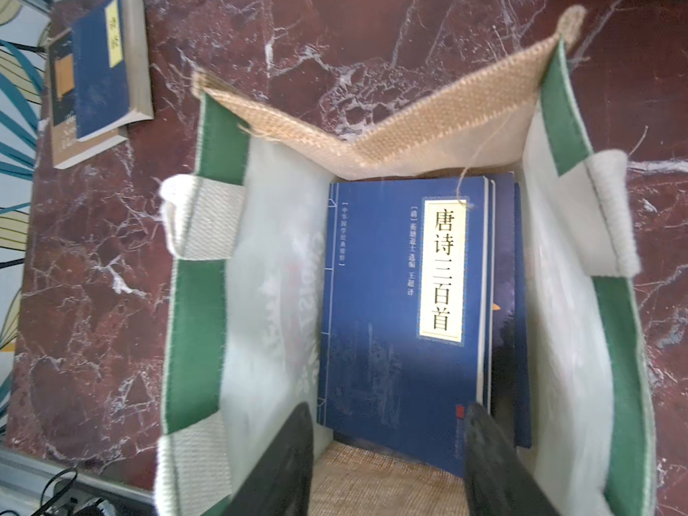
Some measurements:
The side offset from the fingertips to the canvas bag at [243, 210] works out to 79 mm left.
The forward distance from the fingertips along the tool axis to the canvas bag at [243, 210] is 109 mm.
